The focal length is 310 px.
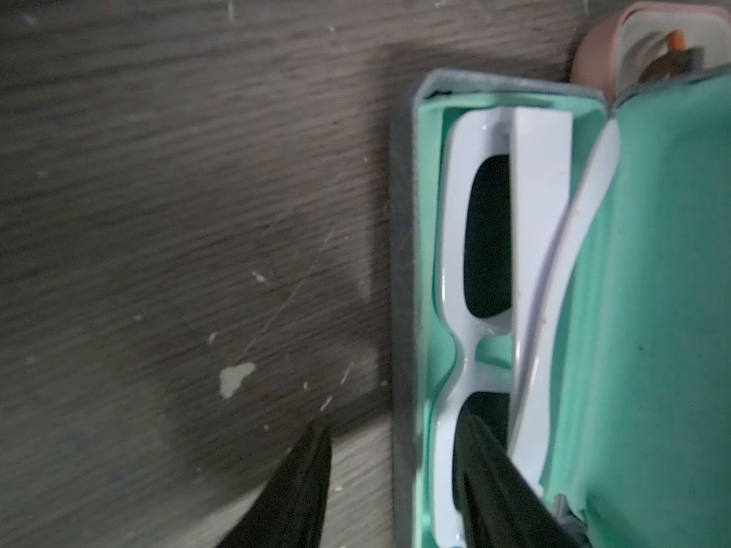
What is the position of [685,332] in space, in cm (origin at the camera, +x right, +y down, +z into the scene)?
(8.5, 1.5, 7.5)

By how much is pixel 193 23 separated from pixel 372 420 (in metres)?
0.107

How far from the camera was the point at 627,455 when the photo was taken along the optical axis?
0.307ft

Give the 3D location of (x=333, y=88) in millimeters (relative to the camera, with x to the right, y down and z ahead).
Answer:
(-7, -42, 74)

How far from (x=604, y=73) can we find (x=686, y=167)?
0.036 metres

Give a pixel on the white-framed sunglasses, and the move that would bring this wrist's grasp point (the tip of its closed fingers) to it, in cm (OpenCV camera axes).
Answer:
(452, 236), offset (1.5, -5.7, -2.0)

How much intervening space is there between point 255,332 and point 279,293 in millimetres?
11

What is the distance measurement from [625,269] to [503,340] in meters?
0.041

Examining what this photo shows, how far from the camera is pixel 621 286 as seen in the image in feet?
0.287

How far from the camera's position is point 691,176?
7.0 cm

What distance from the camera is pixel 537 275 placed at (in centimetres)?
7.7

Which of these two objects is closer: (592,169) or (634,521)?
(592,169)

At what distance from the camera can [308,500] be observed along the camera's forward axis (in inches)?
2.97

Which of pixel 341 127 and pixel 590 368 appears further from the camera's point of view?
pixel 590 368

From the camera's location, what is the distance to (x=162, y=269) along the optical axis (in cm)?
7.3

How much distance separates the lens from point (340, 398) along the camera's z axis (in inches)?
3.82

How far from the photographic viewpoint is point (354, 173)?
0.081 m
